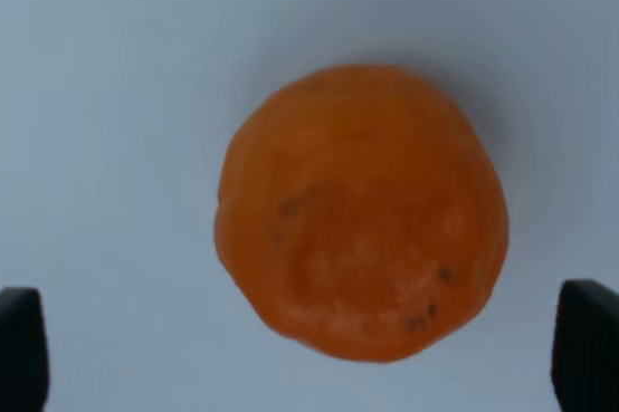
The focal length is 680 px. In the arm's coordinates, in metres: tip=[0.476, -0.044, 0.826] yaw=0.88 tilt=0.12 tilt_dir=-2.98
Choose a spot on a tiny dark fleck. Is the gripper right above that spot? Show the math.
Tiny dark fleck: pixel (447, 277)
Going straight down, the gripper lands at: (303, 218)
Gap right in the picture ≈ 0.035 m
Gap up in the picture ≈ -0.014 m
Picture right, in the arm's axes = (cos(yaw), sin(yaw)) = (cos(0.88), sin(0.88)) = (0.637, 0.771)
Picture up, in the arm's axes = (-sin(yaw), cos(yaw)) = (-0.771, 0.637)
Move = gap right · picture right + gap up · picture up = 0.035 · (0.637, 0.771) + (-0.014) · (-0.771, 0.637) = (0.033, 0.018) m
New position = tip + move = (0.476, -0.044) + (0.033, 0.018) = (0.509, -0.026) m
Length of the move = √(0.033² + 0.018²) = 0.038 m
Lined up (within 0.02 m)? 0.038 ≥ 0.02, so no
